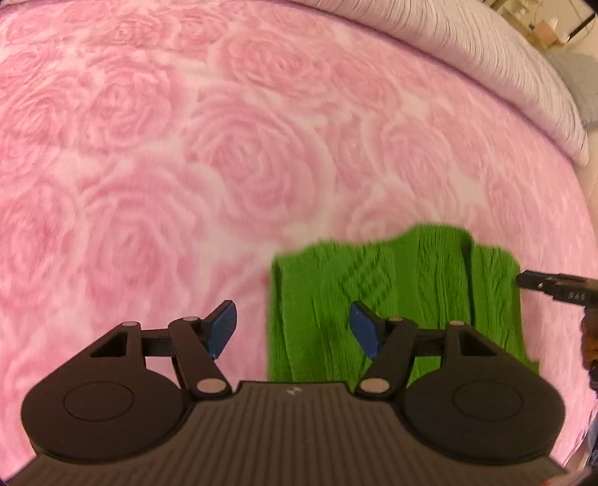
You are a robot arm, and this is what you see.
| the point at (389, 217) distance from viewpoint | 24 cm |
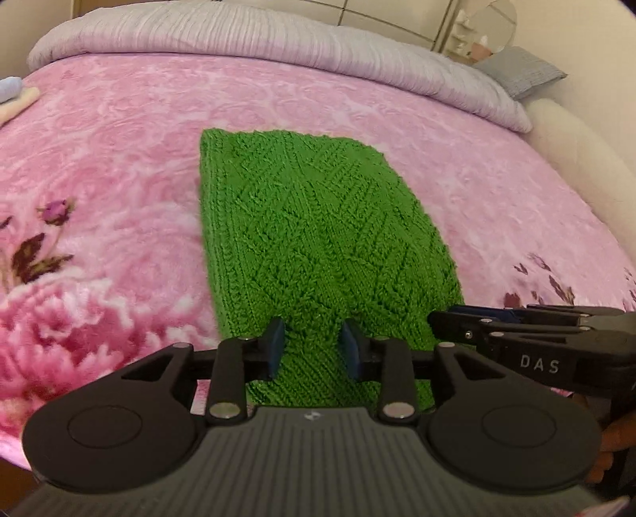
| the point at (109, 91) distance from viewpoint | 43 cm |
